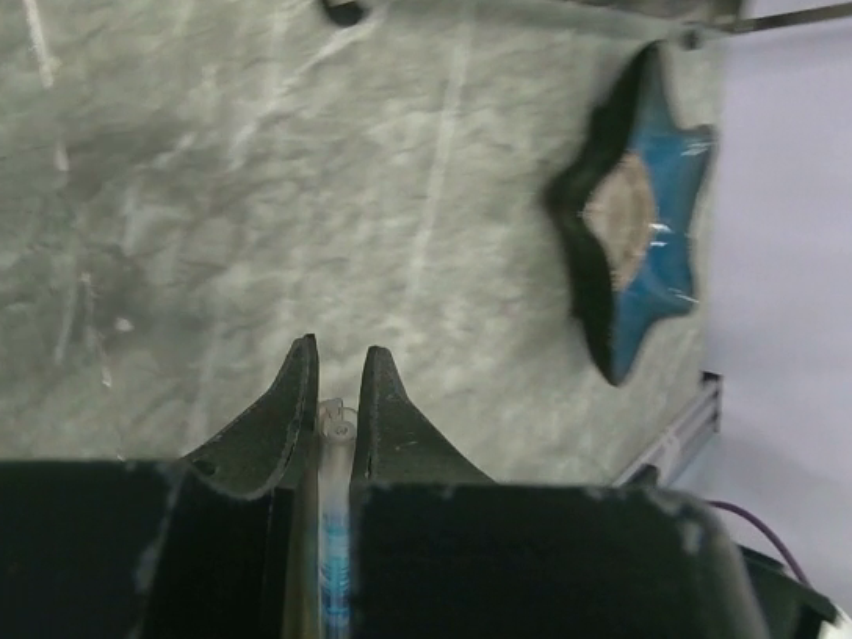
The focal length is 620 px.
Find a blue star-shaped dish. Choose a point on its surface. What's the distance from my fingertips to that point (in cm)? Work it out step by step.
Where the fingertips would meet: pixel (352, 359), depth ~ 14.9 cm
Blue star-shaped dish: pixel (635, 124), depth ~ 37.3 cm
Forward = object depth - fingertip depth = 37.3 - 14.9 = 22.4 cm
Right of the fingertips ~ 16.4 cm
Down from the fingertips ~ -11.7 cm
Straight-line distance = sqrt(forward**2 + right**2 + down**2) = sqrt(22.4**2 + 16.4**2 + (-11.7)**2) = 30.1 cm
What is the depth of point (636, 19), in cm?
43.0
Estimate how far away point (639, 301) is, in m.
0.455
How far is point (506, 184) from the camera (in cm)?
34.7
